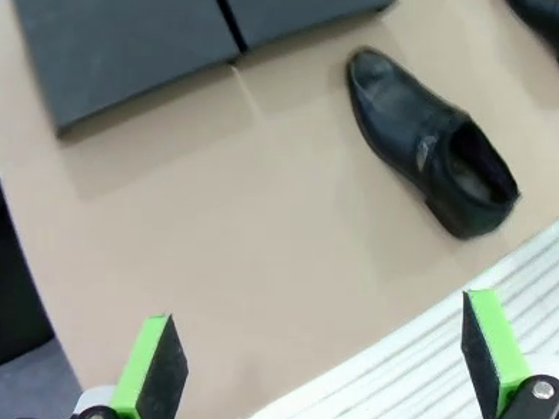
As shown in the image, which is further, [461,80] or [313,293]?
[461,80]

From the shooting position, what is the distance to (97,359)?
0.496m

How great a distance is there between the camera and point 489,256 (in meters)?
0.590

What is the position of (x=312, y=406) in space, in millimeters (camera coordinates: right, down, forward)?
(40, 258, 645)

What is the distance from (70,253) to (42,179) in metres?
0.091

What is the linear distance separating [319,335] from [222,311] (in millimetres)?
104

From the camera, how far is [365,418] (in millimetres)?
649

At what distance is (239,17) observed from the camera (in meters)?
0.548

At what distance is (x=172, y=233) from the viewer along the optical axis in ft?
1.781

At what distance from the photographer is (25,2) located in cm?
48.4

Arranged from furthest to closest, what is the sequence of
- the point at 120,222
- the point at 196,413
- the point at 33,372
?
the point at 33,372
the point at 120,222
the point at 196,413

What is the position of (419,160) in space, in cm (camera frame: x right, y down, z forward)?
(15.0, -5.1, 54.3)

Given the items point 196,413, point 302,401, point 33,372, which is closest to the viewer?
point 196,413

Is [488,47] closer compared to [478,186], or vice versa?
[478,186]

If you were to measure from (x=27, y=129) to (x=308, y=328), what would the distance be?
0.384m

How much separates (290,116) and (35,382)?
1120mm

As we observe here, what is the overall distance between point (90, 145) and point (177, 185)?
0.364 feet

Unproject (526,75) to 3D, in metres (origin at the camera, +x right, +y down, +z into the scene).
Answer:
(0.360, -0.193, 0.681)

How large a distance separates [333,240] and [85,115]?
296mm

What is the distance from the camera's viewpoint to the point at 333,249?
56.5 cm

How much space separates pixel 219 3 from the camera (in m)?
0.563

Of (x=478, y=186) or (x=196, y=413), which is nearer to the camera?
(x=196, y=413)

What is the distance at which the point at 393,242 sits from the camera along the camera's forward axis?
0.577 m
